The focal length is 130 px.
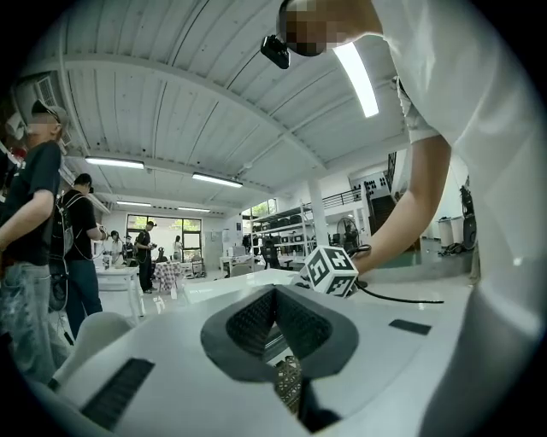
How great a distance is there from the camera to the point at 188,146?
202.2 centimetres

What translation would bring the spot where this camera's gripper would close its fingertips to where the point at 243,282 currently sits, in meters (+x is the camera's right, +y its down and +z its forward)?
(-0.116, 0.178, 0.328)

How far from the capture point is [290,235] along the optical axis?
3.27 meters

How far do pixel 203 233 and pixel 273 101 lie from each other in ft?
17.70

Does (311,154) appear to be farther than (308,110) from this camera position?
Yes

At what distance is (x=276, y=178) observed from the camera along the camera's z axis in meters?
3.74

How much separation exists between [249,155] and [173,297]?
11.844 ft

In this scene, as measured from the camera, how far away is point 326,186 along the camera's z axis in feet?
21.65

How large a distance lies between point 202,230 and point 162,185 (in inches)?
102.81

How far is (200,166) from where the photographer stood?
8.913 ft

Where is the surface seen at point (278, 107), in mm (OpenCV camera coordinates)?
(81, -1652, 1545)

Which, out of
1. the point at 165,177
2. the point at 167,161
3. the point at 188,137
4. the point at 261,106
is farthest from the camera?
the point at 165,177

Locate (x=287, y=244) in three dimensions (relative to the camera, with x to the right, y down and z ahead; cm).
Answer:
(36.0, 59.6, 306.6)

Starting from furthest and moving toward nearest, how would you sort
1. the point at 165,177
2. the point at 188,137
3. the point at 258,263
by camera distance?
the point at 258,263 > the point at 165,177 > the point at 188,137

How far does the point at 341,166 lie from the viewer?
2814 mm

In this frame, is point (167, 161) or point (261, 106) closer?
point (261, 106)

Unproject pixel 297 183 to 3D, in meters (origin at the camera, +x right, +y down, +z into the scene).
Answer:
(0.737, -1.082, 3.657)

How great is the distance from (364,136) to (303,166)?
1586 millimetres

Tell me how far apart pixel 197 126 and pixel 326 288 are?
8.407ft

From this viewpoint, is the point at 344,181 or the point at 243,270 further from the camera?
the point at 344,181

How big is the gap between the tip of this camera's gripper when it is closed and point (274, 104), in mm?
2201

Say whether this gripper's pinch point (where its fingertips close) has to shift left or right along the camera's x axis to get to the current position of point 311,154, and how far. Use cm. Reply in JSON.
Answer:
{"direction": "right", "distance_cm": 82.8}

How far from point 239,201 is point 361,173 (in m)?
6.01

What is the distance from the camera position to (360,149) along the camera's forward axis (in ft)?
8.07

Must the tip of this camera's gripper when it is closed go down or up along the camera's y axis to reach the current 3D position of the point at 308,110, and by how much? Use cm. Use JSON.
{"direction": "up", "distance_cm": 173.9}

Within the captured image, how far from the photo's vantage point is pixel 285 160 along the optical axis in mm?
2894

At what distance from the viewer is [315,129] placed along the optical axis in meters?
1.98
